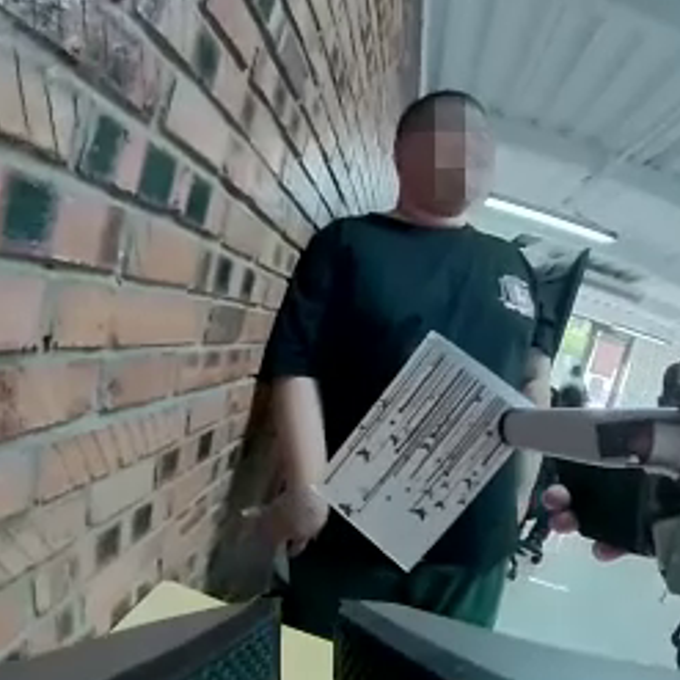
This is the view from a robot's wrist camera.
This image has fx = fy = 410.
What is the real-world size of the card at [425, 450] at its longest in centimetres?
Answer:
13.4 centimeters or so.
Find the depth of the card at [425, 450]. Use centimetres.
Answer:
Close to 26.7 centimeters.
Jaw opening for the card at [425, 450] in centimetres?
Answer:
I'd put it at 8.9 centimeters.
